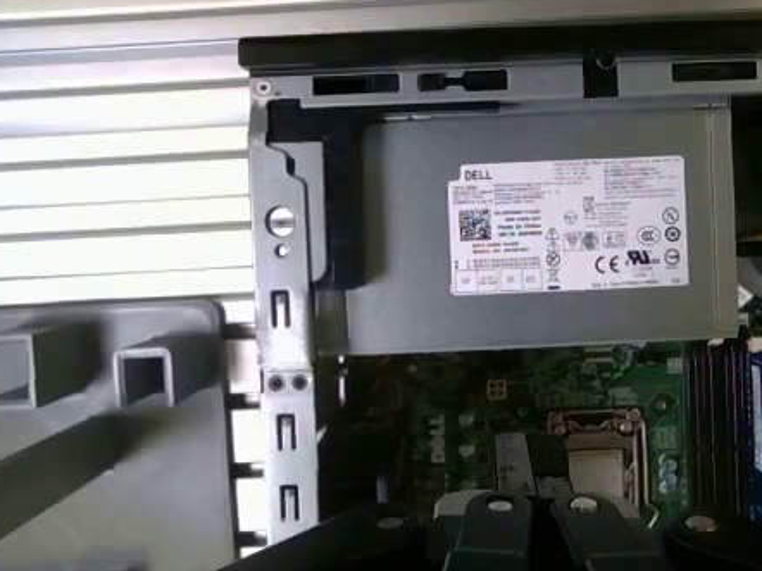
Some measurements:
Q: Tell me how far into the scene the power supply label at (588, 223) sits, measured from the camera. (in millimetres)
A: 224mm.
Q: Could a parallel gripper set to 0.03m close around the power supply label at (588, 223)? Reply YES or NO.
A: NO.
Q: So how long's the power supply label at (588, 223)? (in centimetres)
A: 7.7cm.
